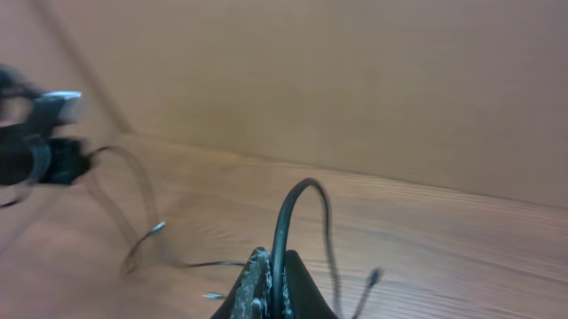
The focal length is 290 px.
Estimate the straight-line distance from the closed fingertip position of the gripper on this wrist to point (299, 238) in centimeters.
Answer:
60.1

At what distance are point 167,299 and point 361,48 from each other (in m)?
0.655

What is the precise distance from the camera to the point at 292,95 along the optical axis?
661mm

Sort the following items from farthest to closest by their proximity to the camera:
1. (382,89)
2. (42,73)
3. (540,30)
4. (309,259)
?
(42,73) > (309,259) > (382,89) > (540,30)

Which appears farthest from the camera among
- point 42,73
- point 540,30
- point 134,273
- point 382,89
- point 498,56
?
point 42,73

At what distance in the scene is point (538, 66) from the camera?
17.57 inches

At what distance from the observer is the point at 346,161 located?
760mm

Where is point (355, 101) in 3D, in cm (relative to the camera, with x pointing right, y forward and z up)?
(15.8, 61.4, 12.1)

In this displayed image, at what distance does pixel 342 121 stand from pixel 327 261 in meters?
0.316

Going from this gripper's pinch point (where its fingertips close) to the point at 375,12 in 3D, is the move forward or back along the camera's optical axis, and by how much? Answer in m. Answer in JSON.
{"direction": "forward", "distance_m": 0.378}

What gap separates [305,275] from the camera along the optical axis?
7.5 centimetres

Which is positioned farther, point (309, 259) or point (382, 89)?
point (309, 259)

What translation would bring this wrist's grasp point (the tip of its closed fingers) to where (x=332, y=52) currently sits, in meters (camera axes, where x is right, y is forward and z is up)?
(0.098, 0.457, 0.238)

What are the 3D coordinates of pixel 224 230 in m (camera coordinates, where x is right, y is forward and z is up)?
(-0.141, 0.720, -0.182)

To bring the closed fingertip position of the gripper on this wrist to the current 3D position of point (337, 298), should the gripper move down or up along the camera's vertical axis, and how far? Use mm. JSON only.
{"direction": "down", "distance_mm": 247}

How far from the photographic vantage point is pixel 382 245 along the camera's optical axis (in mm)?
633

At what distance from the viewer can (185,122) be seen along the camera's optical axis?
2.900 ft

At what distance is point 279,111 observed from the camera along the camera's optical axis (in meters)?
0.713

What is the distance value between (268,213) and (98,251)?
0.448 meters

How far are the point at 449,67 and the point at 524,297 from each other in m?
0.443

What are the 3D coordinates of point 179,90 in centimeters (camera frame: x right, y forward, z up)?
(-27.8, 78.6, 18.5)

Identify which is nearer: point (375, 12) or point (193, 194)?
point (375, 12)

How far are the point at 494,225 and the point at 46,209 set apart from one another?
3.942ft

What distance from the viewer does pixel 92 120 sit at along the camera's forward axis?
975 mm

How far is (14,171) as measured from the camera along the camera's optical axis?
32.9cm

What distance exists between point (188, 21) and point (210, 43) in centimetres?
6.2

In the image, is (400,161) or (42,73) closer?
(400,161)
